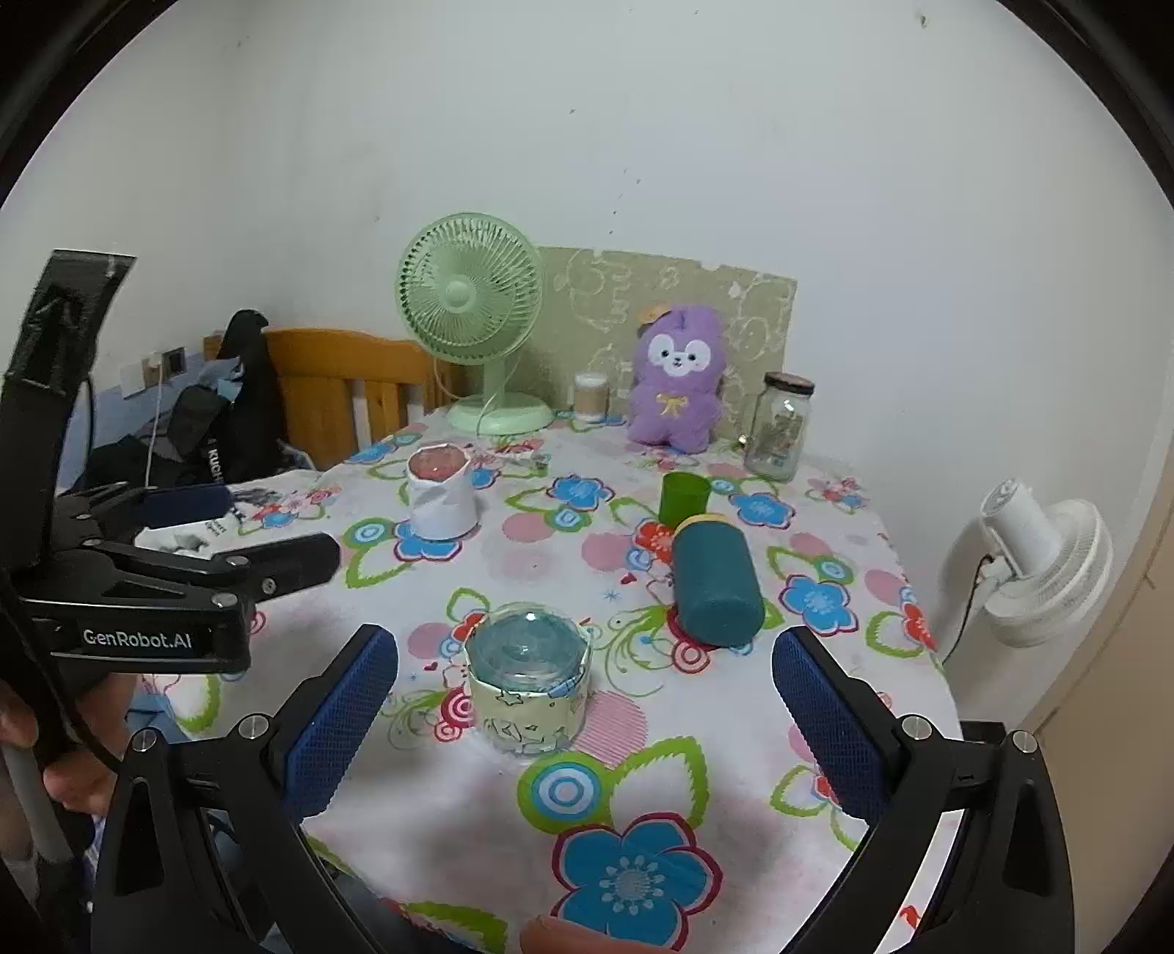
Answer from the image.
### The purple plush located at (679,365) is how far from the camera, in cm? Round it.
62cm

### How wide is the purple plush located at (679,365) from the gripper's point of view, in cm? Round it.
13cm

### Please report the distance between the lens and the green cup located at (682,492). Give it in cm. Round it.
44cm

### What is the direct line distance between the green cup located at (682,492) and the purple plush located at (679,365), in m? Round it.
0.26m

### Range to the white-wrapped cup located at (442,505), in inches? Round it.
15in

